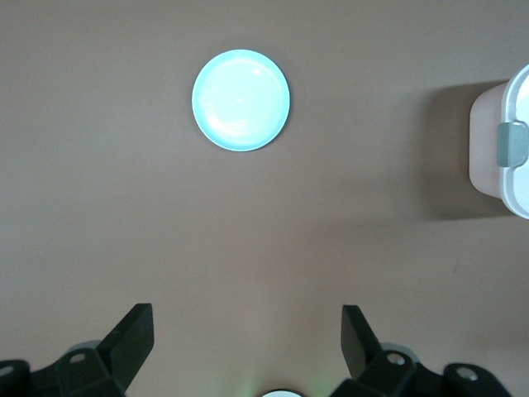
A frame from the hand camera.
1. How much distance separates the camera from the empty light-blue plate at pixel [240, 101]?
0.613 meters
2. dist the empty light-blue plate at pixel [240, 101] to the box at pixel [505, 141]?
0.439 meters
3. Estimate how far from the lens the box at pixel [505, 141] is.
0.466 meters
